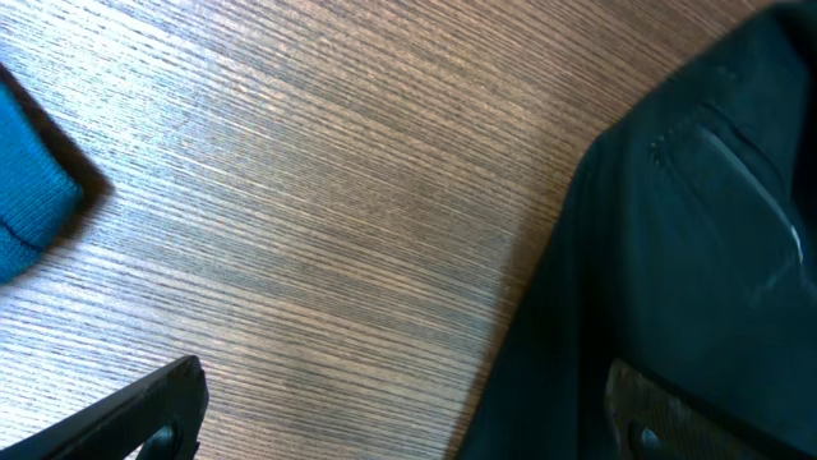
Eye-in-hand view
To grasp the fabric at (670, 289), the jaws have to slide right.
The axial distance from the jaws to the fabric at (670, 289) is 3 inches.
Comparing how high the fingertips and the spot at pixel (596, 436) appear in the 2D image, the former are higher.
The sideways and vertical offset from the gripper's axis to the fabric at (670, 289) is 4 inches to the right and 1 inch down.
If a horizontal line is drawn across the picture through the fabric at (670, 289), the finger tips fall below it.
